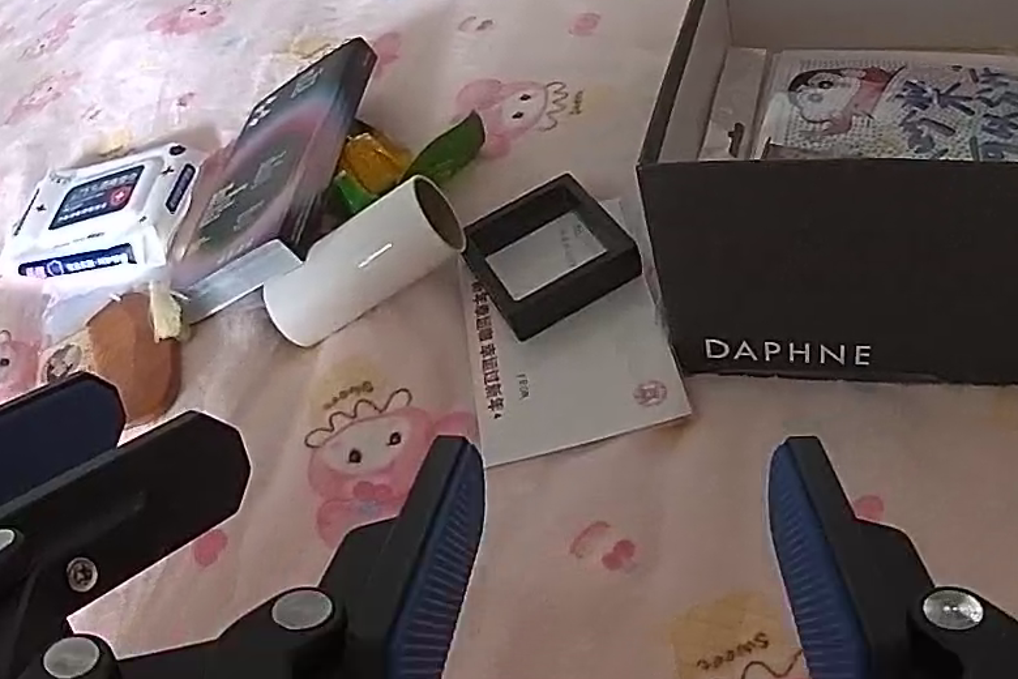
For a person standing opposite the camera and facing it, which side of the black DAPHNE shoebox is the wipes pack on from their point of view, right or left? right
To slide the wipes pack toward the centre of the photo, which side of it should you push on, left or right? left
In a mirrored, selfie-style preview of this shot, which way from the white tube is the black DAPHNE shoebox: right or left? left
